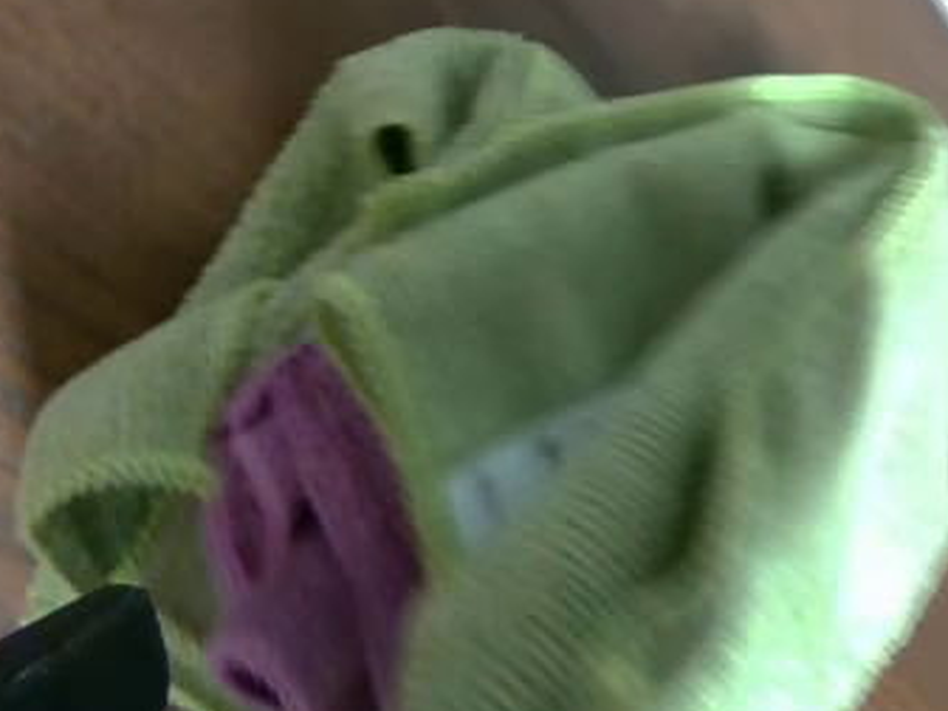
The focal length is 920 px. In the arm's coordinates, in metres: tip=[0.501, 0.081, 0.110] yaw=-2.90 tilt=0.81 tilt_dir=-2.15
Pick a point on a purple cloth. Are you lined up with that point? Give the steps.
Purple cloth: pixel (306, 523)
Spot straight below the gripper: (476, 600)
Error right in the image ≈ -0.004 m
Error up in the image ≈ 0.004 m
Image right, in the arm's axes = (cos(yaw), sin(yaw)) = (cos(-2.90), sin(-2.90)) = (-0.971, -0.239)
Image up, in the arm's axes = (-sin(yaw), cos(yaw)) = (0.239, -0.971)
Move = error right × image right + error up × image up = -0.004 × (-0.971, -0.239) + 0.004 × (0.239, -0.971) = (0.005, -0.003) m
New position = tip + move = (0.501, 0.081) + (0.005, -0.003) = (0.506, 0.078) m
Distance to move = √(0.005² + (-0.003)²) = 0.006 m
Lined up (within 0.02 m)? 0.006 < 0.02, so yes
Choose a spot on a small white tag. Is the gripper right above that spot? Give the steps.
Small white tag: pixel (495, 483)
Spot straight below the gripper: (476, 600)
Error right in the image ≈ 0.014 m
Error up in the image ≈ 0.011 m
Image right, in the arm's axes = (cos(yaw), sin(yaw)) = (cos(-2.90), sin(-2.90)) = (-0.971, -0.239)
Image up, in the arm's axes = (-sin(yaw), cos(yaw)) = (0.239, -0.971)
Move = error right × image right + error up × image up = 0.014 × (-0.971, -0.239) + 0.011 × (0.239, -0.971) = (-0.011, -0.014) m
New position = tip + move = (0.501, 0.081) + (-0.011, -0.014) = (0.490, 0.067) m
Distance to move = √((-0.011)² + (-0.014)²) = 0.018 m
Lined up (within 0.02 m)? 0.018 < 0.02, so yes
